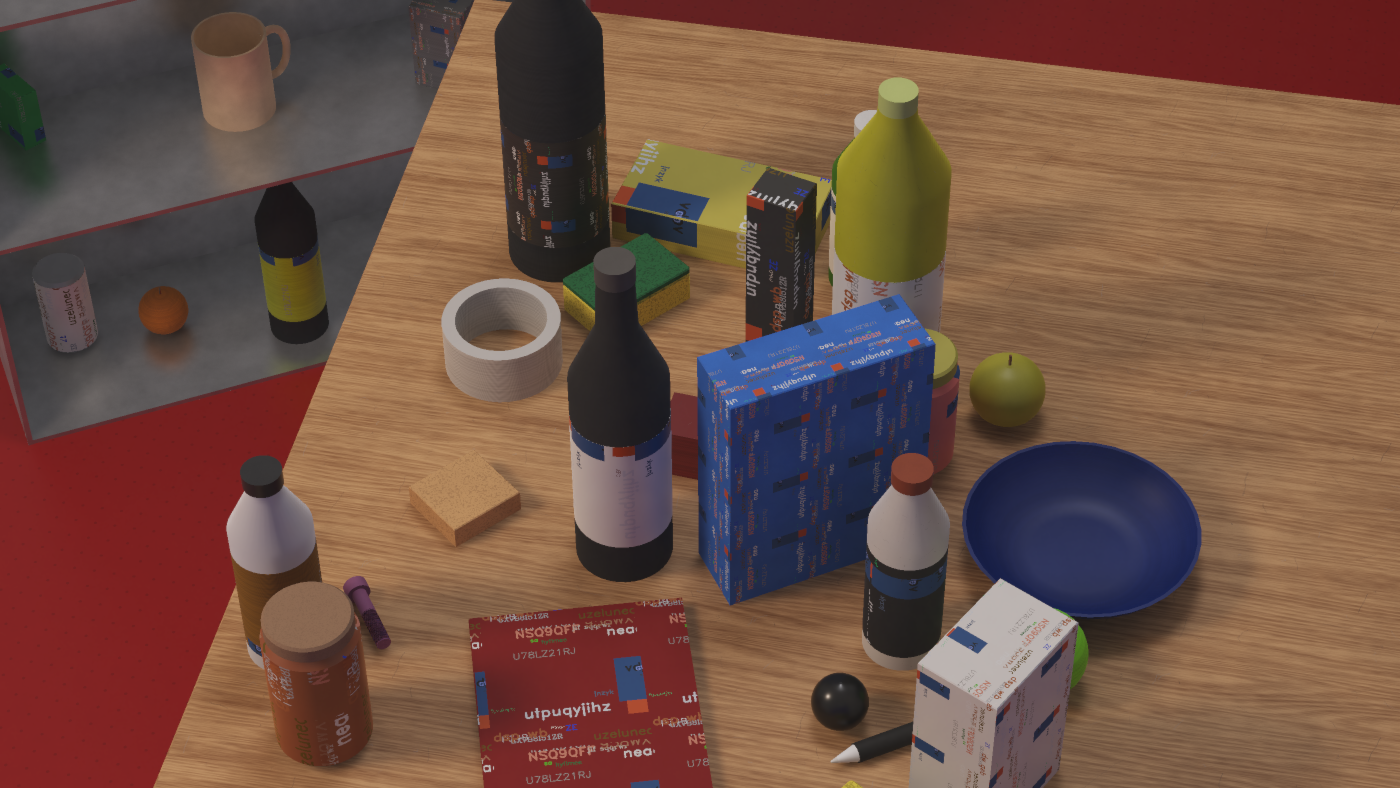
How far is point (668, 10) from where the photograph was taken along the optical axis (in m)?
4.286

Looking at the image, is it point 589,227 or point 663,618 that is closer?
point 663,618

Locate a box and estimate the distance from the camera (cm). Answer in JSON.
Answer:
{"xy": [806, 442], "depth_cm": 214.1}

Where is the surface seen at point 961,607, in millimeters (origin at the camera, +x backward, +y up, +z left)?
(-2231, -164, -200)

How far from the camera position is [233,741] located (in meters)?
2.143

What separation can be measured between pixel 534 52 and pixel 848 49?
479 mm

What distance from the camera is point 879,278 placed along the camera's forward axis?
226.1cm

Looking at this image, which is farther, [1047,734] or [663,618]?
[663,618]

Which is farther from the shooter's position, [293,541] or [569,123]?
[569,123]

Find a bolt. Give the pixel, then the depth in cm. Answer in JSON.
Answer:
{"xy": [367, 609], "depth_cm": 221.3}

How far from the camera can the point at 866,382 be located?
212.4cm

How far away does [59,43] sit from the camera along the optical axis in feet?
11.774

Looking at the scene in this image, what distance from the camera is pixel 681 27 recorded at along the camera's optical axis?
2.743 m

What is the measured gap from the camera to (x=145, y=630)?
3.444 metres

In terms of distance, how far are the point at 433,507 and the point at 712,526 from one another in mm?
228

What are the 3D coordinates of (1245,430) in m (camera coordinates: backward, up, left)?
(-2.363, -0.030, -0.443)

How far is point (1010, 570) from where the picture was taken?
2247 mm

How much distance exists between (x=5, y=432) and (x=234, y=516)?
166.5 cm

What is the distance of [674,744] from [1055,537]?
0.362m
